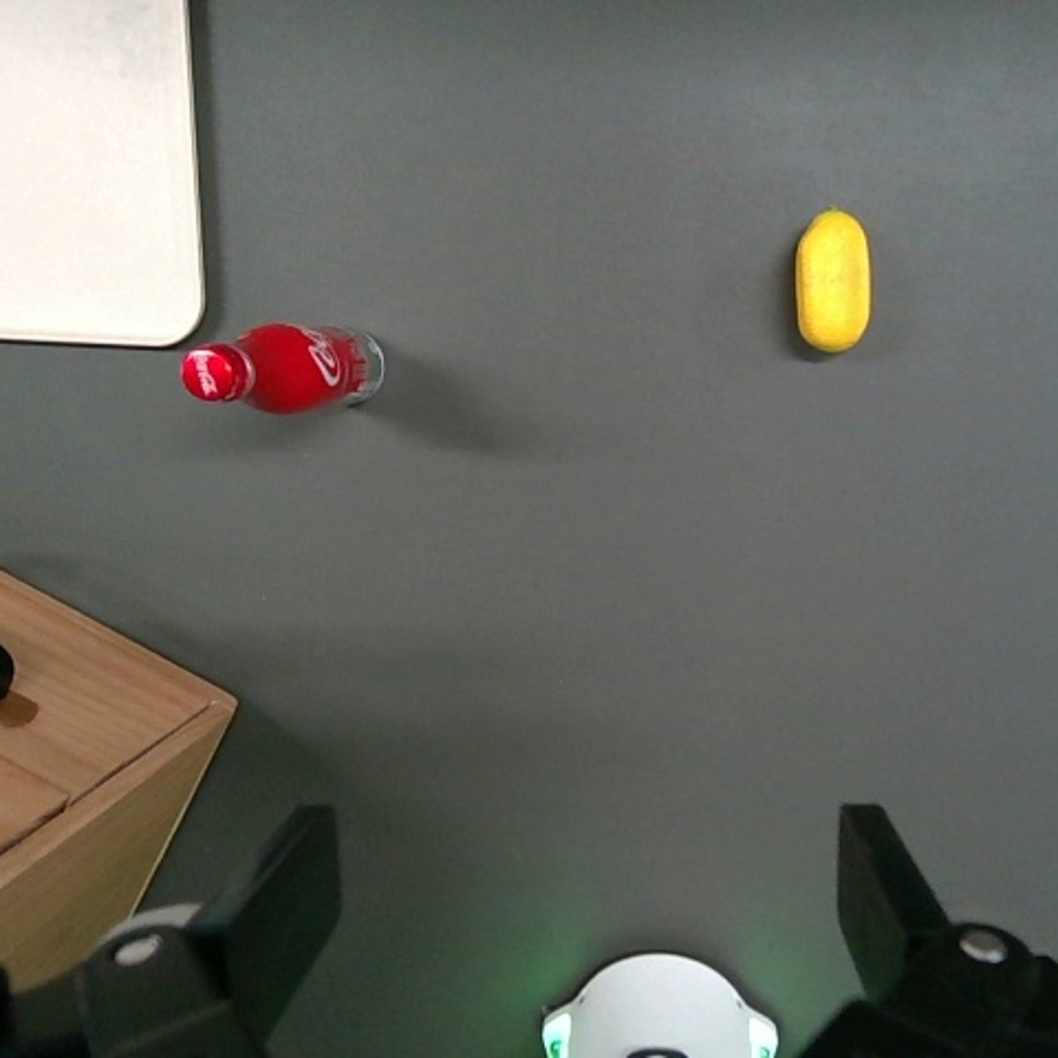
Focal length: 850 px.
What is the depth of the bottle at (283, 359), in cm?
48.2
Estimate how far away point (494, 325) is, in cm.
57.4
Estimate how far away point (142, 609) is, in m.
0.623
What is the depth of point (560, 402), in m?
0.584
